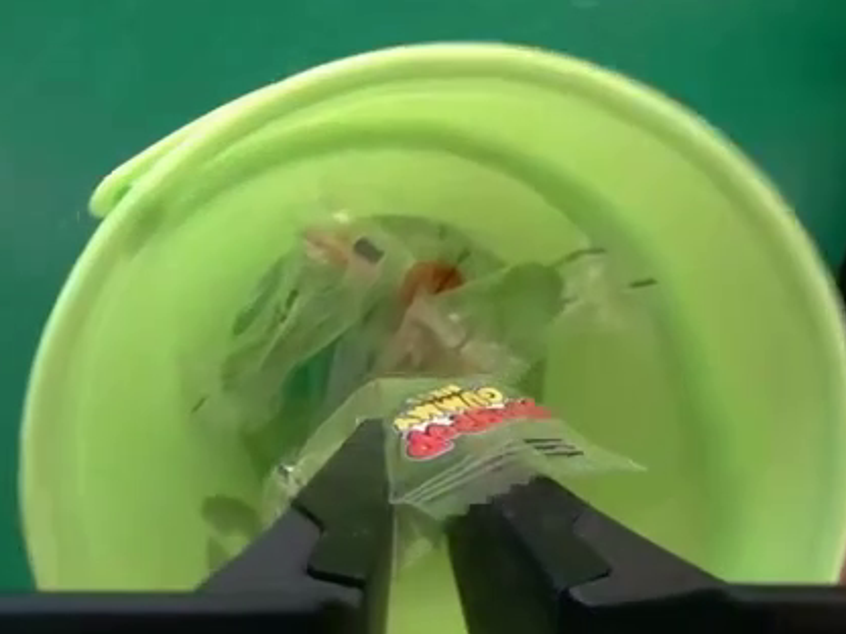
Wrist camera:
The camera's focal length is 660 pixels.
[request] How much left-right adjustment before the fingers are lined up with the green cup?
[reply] right 0.7 inches
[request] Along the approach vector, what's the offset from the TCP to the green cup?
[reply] 2.1 inches
